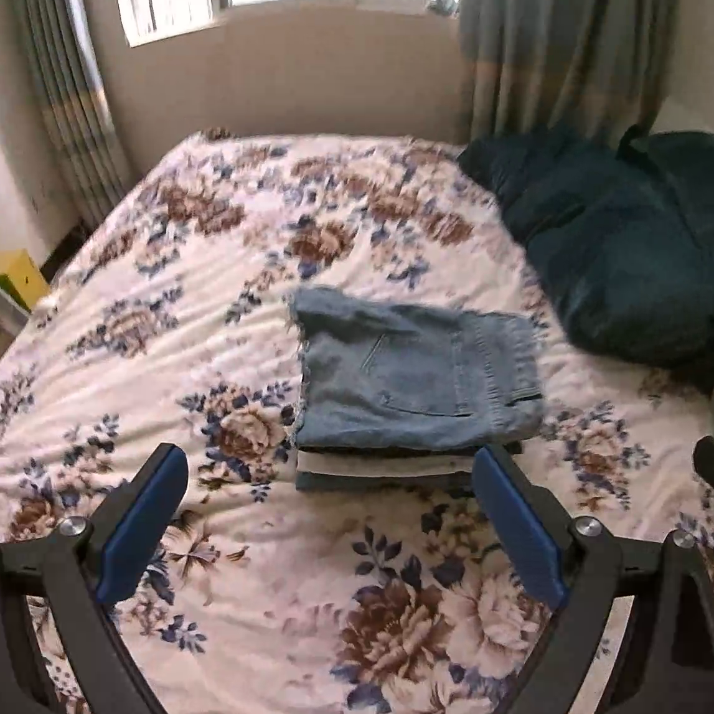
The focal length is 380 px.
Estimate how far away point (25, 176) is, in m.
1.395
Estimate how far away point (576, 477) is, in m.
0.507
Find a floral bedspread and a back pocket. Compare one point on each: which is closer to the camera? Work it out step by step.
Floral bedspread: pixel (281, 605), depth ≈ 41.6 cm
Back pocket: pixel (413, 371), depth ≈ 49.6 cm
Depths: 41.6 < 49.6
Closer to the camera: floral bedspread
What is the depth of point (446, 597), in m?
0.417
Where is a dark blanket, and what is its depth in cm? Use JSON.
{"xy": [648, 256], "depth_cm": 56.4}
